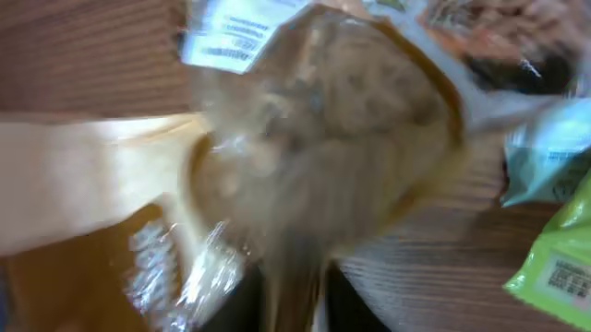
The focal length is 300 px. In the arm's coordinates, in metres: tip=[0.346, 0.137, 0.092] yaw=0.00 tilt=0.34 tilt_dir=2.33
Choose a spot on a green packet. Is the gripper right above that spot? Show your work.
Green packet: pixel (554, 267)
Where the gripper would land: (328, 194)
Gap right in the image ~ 0.092 m
Gap up in the image ~ -0.006 m
Image right, in the arm's axes = (cos(yaw), sin(yaw)) = (cos(0.00), sin(0.00)) = (1.000, 0.000)
Image up, in the arm's axes = (-sin(yaw), cos(yaw)) = (0.000, 1.000)
Move = gap right * image right + gap up * image up = 0.092 * (1.000, 0.000) + (-0.006) * (0.000, 1.000) = (0.092, -0.006) m
Goal = tip + move = (0.346, 0.137) + (0.092, -0.006) = (0.438, 0.131) m
Length of the move = sqrt(0.092**2 + (-0.006)**2) = 0.092 m
Lined up (within 0.02 m)? 0.092 >= 0.02, so no
